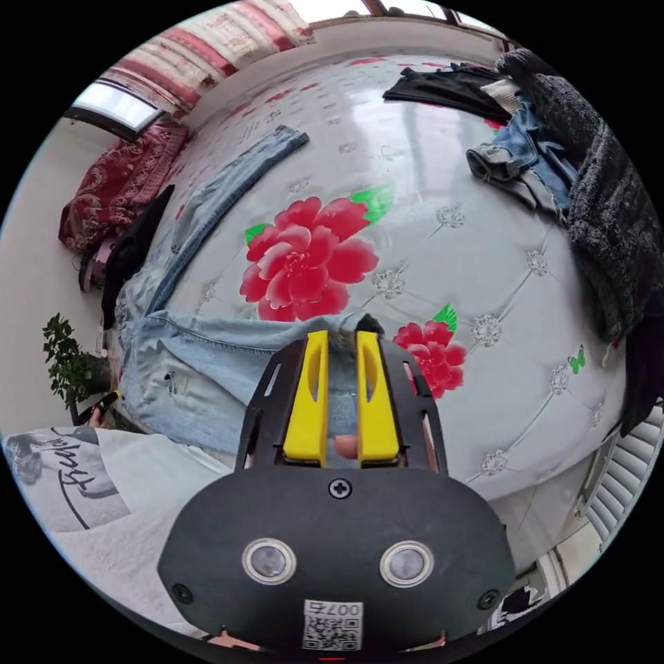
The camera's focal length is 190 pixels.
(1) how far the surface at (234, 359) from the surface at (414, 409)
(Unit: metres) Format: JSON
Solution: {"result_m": 0.279}
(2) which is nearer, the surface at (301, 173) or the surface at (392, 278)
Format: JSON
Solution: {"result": "surface at (392, 278)"}
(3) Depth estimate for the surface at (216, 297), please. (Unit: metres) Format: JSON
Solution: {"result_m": 0.315}
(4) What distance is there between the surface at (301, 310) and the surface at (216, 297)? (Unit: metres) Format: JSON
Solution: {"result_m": 0.190}
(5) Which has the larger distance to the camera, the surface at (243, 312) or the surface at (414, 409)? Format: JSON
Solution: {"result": "surface at (243, 312)"}
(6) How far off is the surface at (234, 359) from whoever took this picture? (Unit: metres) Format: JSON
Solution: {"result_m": 0.278}
